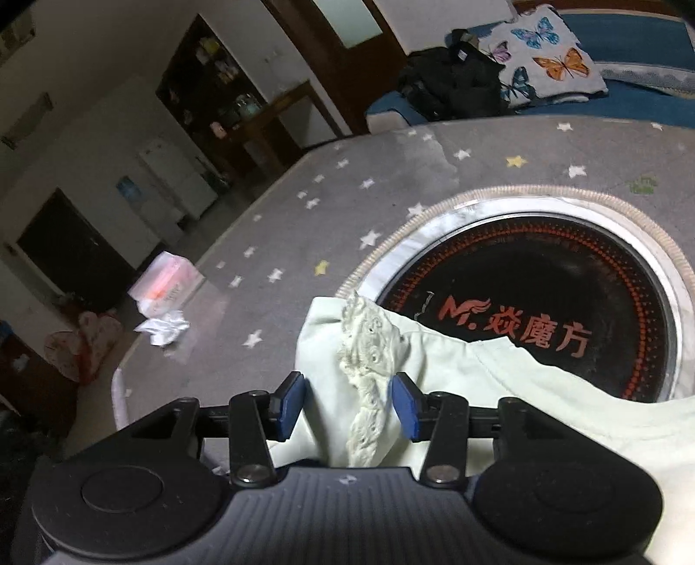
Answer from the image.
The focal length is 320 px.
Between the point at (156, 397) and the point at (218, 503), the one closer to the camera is the point at (218, 503).
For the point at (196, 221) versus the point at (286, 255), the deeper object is the point at (196, 221).
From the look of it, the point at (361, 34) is 1834mm from the camera.
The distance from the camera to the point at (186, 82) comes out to 3065mm.
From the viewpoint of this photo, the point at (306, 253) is 401mm away.
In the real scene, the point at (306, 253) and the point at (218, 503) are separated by 369mm, point to point.
